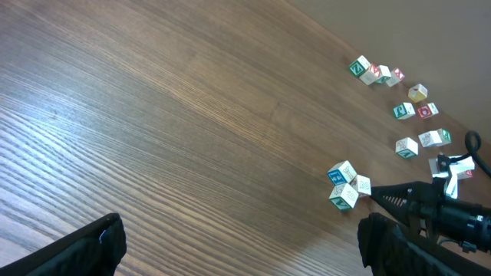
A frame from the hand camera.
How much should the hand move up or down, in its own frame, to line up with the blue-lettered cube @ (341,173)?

down: 15.7cm

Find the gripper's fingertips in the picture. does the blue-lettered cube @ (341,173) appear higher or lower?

higher

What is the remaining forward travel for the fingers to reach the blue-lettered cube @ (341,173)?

26.8cm

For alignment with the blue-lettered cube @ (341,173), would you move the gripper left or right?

right

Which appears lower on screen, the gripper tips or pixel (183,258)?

pixel (183,258)

